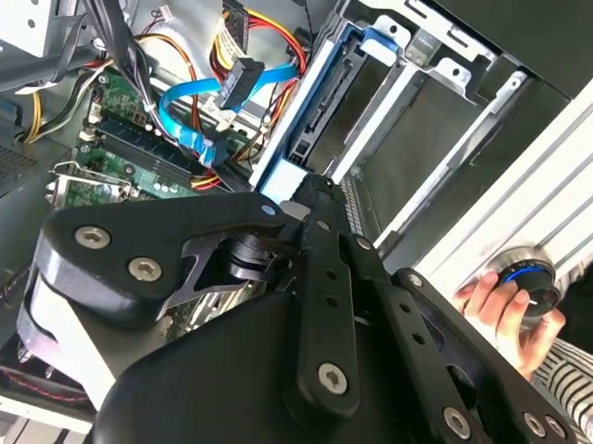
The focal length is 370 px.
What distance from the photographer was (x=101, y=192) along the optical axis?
1.230ft

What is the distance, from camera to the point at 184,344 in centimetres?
6.4

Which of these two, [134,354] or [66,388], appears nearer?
[134,354]

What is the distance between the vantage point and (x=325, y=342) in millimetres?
70

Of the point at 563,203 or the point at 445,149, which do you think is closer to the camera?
the point at 445,149

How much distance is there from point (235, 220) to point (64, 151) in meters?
0.33

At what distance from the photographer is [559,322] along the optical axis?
410 mm

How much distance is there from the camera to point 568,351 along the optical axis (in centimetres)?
65.4

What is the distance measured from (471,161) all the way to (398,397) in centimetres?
13.8

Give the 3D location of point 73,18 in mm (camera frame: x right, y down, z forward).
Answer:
(-142, -130, 233)

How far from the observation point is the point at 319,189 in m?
0.15

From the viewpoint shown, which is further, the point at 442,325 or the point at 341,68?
the point at 341,68

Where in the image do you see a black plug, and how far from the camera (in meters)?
(245, 77), 0.153 meters

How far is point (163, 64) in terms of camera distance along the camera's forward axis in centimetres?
31.9

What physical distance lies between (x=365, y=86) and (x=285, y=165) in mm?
57

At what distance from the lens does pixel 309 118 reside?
19.6cm

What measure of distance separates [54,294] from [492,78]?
0.595ft

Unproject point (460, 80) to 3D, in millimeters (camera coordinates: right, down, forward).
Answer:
(79, -66, 173)
